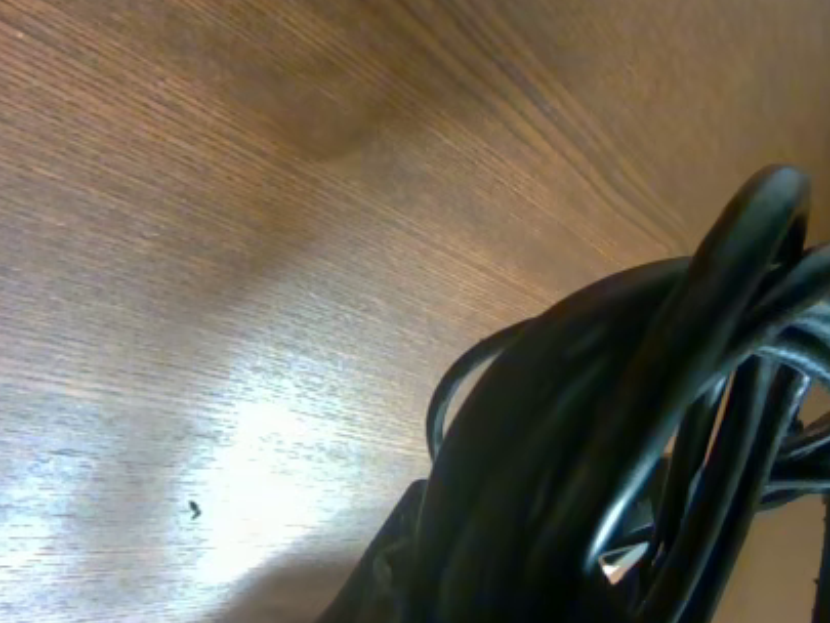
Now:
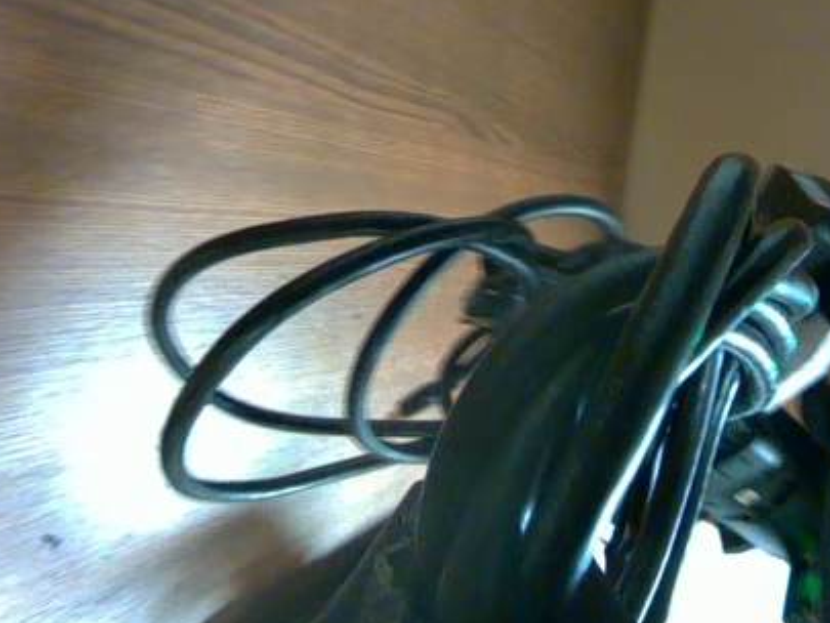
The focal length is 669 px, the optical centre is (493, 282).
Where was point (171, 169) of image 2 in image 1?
[436, 201]
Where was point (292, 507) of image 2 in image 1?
hidden
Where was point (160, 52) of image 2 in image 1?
[472, 96]
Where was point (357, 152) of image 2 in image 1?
[586, 246]
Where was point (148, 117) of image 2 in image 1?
[438, 149]
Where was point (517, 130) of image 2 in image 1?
hidden
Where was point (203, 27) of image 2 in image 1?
[512, 87]
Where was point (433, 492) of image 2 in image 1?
on the gripper
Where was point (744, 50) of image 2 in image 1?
out of view
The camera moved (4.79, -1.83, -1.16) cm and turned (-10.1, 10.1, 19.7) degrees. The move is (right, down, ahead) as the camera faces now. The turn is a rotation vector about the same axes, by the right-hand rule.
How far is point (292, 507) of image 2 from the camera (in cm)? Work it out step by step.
In image 1: hidden, so can't triangulate
Depth: about 42.0 cm
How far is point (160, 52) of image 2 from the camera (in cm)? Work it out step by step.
In image 1: (472, 96)
Lens distortion: small
Corrected for the turn = (472, 96) rotated by (10.1, -10.1, -19.7) degrees = (259, -3)
Parallax in x = 259 - 160 = 99 px
Pixels from centre = 259 - 493 = -234 px
Depth = (focal length * move right - pixels from centre * move ahead) / parallax = (669 * 4.79 - (-234) * (-1.16)) / 99 = (3204.51 - 271.44) / 99 = 2933.07 / 99 = 29.6 cm
